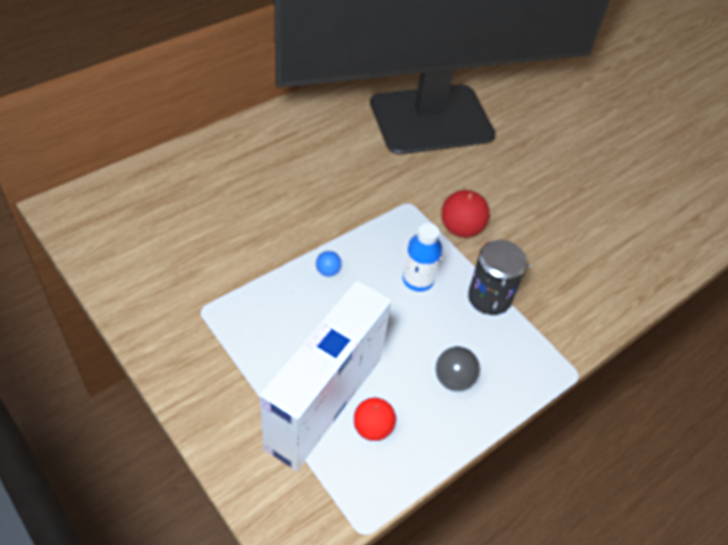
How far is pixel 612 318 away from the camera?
1235 mm

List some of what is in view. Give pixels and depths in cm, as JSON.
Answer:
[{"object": "bottle", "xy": [422, 259], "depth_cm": 117.2}, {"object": "ball", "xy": [458, 368], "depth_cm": 108.5}, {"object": "box", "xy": [323, 376], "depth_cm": 95.4}, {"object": "can", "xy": [497, 277], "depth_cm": 113.6}]

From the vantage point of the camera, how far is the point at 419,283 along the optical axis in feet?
3.999

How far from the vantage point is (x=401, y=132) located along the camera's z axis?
1.448 m

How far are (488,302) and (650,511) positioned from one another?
2.824 ft

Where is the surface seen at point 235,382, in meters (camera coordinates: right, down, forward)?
(-0.184, 0.157, 1.119)

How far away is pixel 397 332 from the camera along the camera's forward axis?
118.9 cm

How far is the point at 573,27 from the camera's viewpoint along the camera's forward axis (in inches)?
54.60

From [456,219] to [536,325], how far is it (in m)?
0.216

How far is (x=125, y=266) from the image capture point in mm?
1228

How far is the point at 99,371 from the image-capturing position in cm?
175.7

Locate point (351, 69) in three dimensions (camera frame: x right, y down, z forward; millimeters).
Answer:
(-22, -353, 1337)

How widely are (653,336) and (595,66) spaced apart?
77.3 cm

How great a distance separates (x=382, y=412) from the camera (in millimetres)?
1044

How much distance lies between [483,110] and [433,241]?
0.461 meters
